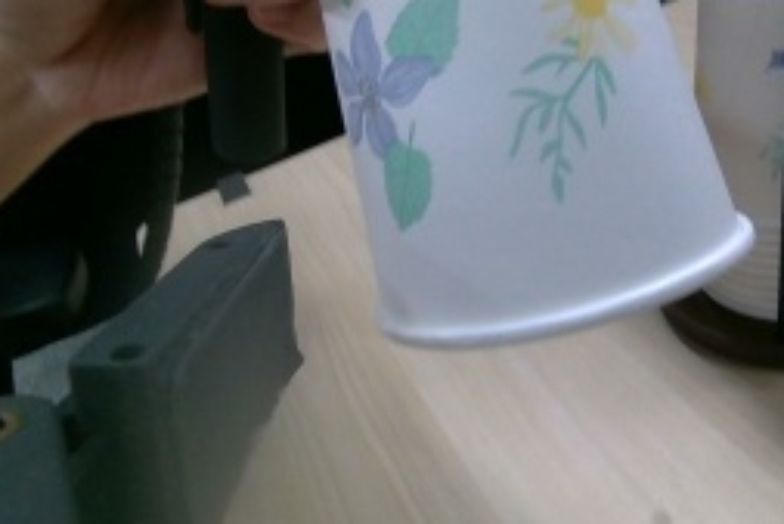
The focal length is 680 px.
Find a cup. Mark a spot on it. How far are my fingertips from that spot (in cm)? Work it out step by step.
Where the fingertips would meet: pixel (544, 252), depth ≈ 11.2 cm
Cup: pixel (553, 221), depth ≈ 9.6 cm
Forward = object depth − fingertip depth = 9.6 − 11.2 = -1.6 cm
Right of the fingertips ≈ 0.0 cm
Down from the fingertips ≈ -0.5 cm
Straight-line distance = √(forward² + right² + down²) = √((-1.6)² + 0.0² + (-0.5)²) = 1.7 cm
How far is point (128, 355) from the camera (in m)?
0.066
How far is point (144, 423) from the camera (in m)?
0.064
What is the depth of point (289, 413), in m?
0.292
